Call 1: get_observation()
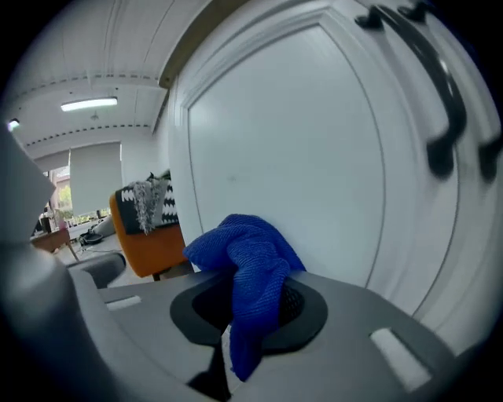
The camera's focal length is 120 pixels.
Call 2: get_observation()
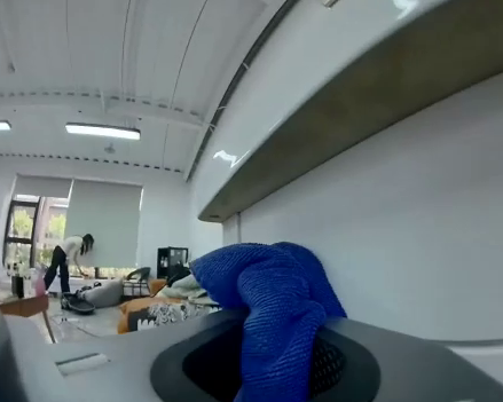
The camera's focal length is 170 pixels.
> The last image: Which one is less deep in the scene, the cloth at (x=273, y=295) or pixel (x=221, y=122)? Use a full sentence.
Comparing the cloth at (x=273, y=295) with pixel (x=221, y=122), the nearer to the camera is the cloth at (x=273, y=295).
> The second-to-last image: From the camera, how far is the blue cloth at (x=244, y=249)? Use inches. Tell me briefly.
The blue cloth at (x=244, y=249) sits 3.2 in from the camera.
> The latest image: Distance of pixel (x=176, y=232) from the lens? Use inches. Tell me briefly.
The distance from the camera to pixel (x=176, y=232) is 144.6 in.
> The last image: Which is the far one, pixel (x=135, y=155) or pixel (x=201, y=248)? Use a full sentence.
Comparing pixel (x=201, y=248) and pixel (x=135, y=155), the more distant object is pixel (x=135, y=155).
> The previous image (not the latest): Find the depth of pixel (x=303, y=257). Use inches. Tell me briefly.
The camera is separated from pixel (x=303, y=257) by 3.2 in.
